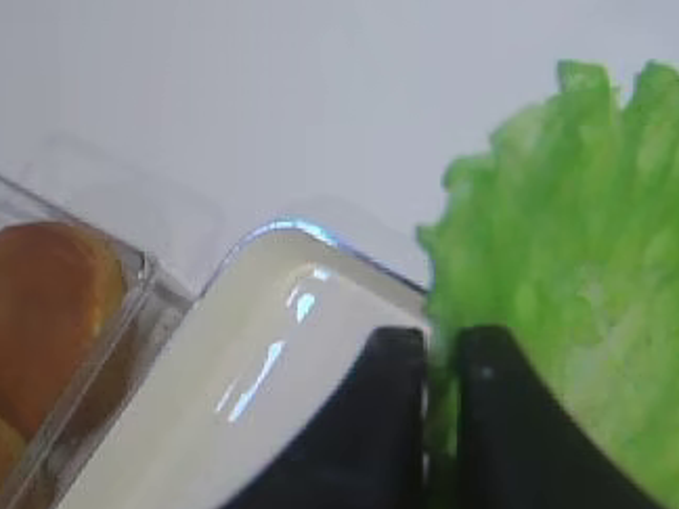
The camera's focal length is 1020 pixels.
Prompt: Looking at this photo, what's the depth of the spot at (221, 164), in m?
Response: About 0.500 meters.

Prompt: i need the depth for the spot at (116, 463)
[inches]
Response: About 17.3 inches.

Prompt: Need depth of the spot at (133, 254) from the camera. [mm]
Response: About 442 millimeters.

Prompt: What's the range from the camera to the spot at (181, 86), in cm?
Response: About 53.3 centimeters.

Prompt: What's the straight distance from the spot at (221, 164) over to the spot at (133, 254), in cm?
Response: About 7.8 centimeters.

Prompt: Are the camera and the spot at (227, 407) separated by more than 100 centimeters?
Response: Nope.

